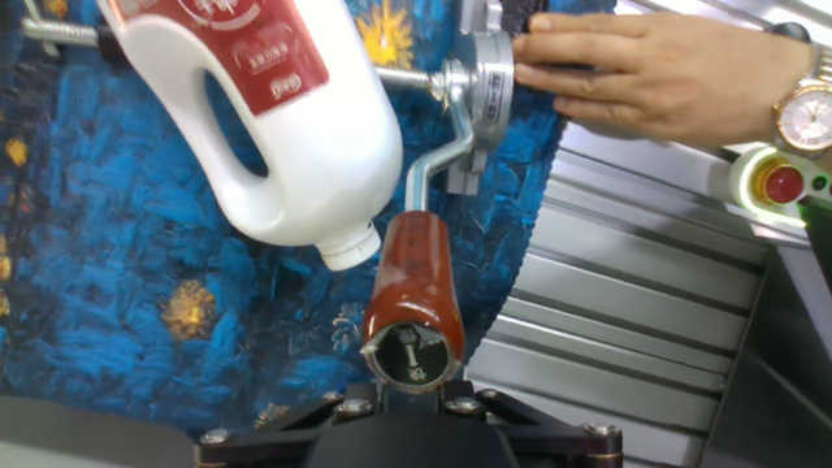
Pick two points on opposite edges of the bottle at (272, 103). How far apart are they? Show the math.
Real span ≈ 12.6 cm
Endpoints: (194, 153), (363, 47)
Span in pixels = √((363 − 194)² + (153 − 47)²) = 199 px
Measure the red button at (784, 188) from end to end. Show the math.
Real span ≈ 2.6 cm
Endpoints: (776, 170), (791, 201)
Span in pixels = √((791 − 776)² + (201 − 170)²) = 34 px
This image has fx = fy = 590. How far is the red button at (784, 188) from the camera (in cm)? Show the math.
Distance from the camera = focal length × real span / span in pixels = 590 × 2.6 / 34 = 45.1 cm
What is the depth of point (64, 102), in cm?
40.3
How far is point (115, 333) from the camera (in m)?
0.450
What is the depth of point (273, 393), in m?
0.479
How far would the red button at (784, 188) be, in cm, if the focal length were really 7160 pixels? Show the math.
Distance from the camera = focal length × real span / span in pixels = 7160 × 2.6 / 34 = 547.5 cm
